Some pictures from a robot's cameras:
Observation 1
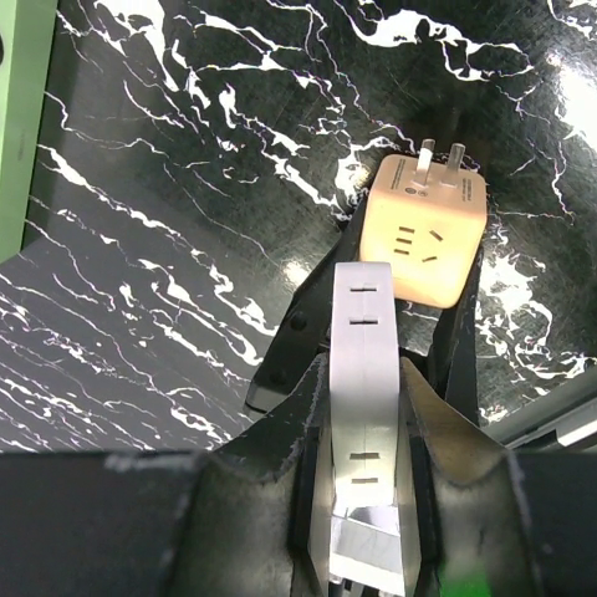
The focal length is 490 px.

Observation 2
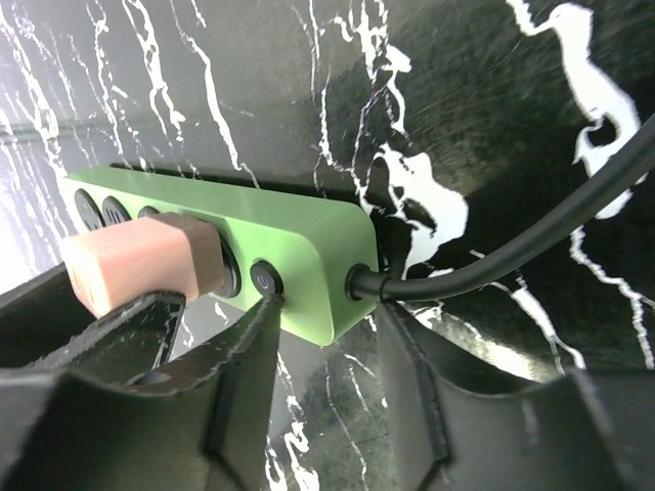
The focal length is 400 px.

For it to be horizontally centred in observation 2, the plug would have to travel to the right.
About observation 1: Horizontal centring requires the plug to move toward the left.
